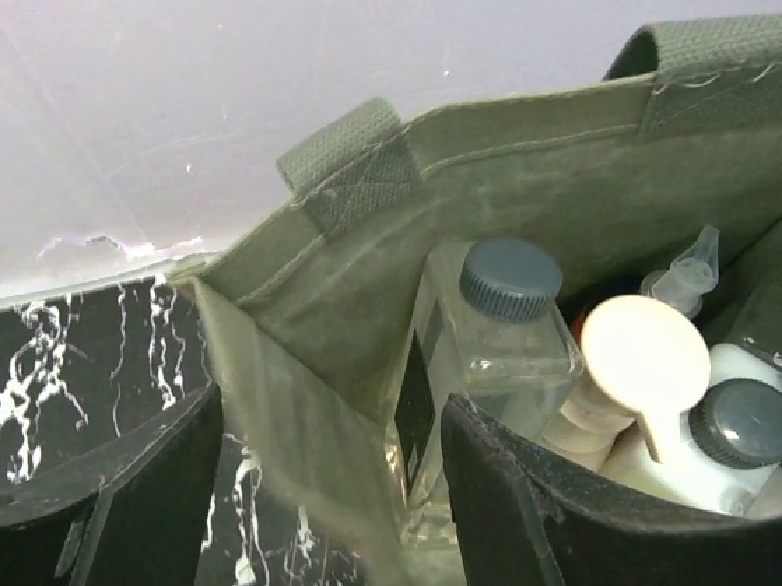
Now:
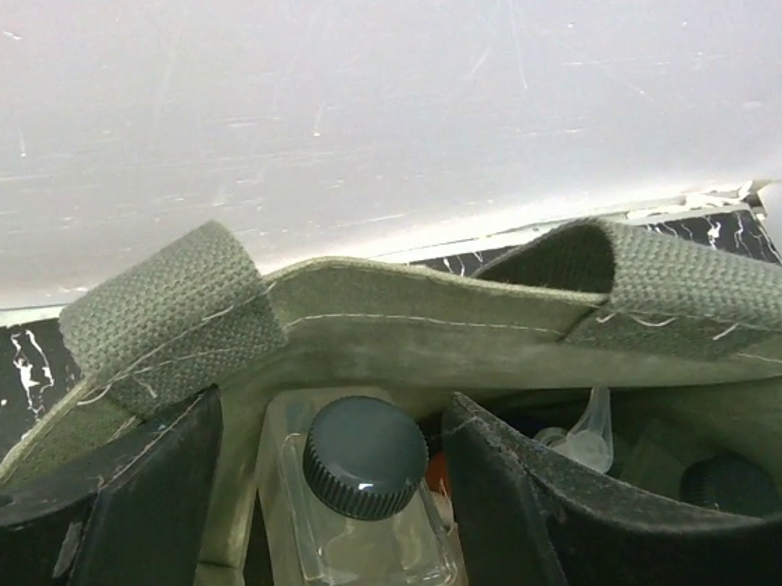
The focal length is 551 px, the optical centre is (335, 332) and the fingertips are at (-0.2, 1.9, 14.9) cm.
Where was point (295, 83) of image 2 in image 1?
[423, 28]
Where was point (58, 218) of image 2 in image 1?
[250, 168]
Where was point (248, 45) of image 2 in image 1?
[381, 1]
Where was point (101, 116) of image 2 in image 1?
[277, 79]
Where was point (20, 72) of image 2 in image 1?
[222, 52]
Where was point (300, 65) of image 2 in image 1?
[425, 11]
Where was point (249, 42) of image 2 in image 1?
out of view
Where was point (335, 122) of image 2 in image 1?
[461, 59]
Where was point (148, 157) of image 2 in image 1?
[313, 109]
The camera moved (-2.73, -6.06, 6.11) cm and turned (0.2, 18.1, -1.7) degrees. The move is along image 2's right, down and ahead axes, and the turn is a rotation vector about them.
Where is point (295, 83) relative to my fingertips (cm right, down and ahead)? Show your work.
In image 1: (423, 28)
Lens distortion: small
With the camera's turn undone = (423, 28) rotated by (-0.2, -18.1, 1.7) degrees = (256, 31)
Parallax in y = 31 - 83 = -52 px
Pixels from centre = 31 - 332 = -301 px
Depth = (focal length × move down - pixels from centre × move ahead) / parallax = (551 × (-6.06) - (-301) × 6.11) / (-52) = (-3339.06 - (-1839.11)) / (-52) = -1499.95 / (-52) = 28.8 cm
Right of the camera = (x - centre x) × depth / focal length = (295 - 335) × 28.8 / 551 = -2.1 cm
Down from the camera = (y - centre y) × depth / focal length = (83 - 332) × 28.8 / 551 = -13.0 cm
Offset = (right, down, depth) - fingertips = (-2.1, -13.0, 28.8) - (-0.2, 1.9, 14.9) = (-1.9, -14.9, 13.9) cm
Between the fingers? no
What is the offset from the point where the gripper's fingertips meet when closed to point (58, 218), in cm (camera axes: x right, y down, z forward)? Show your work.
In image 1: (250, 168)
Lens distortion: small
With the camera's turn undone = (250, 168) rotated by (-0.2, -18.1, 1.7) degrees = (62, 147)
Parallax in y = 147 - 218 = -71 px
Pixels from centre = 147 - 332 = -185 px
Depth = (focal length × move down - pixels from centre × move ahead) / parallax = (551 × (-6.06) - (-185) × 6.11) / (-71) = (-3339.06 - (-1130.35)) / (-71) = -2208.71 / (-71) = 31.1 cm
Right of the camera ≈ -15.8 cm
Down from the camera ≈ -6.5 cm
Offset = (right, down, depth) - fingertips = (-15.8, -6.5, 31.1) - (-0.2, 1.9, 14.9) = (-15.6, -8.4, 16.2) cm
Between the fingers? no
